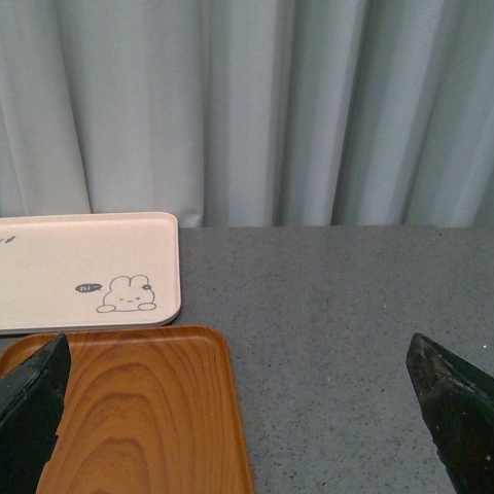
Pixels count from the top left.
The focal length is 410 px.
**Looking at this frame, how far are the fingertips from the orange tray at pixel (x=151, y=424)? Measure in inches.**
Around 10.8 inches, I'd say.

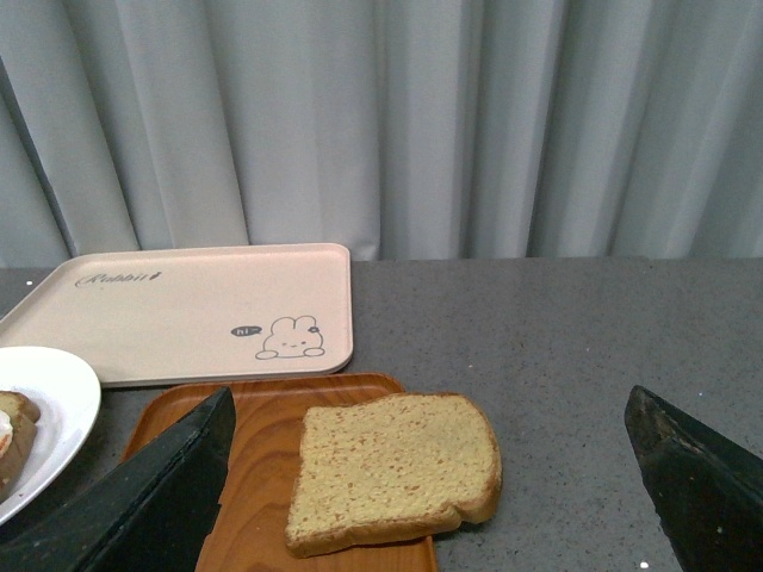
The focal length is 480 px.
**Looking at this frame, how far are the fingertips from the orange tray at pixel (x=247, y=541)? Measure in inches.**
Around 10.6 inches, I'd say.

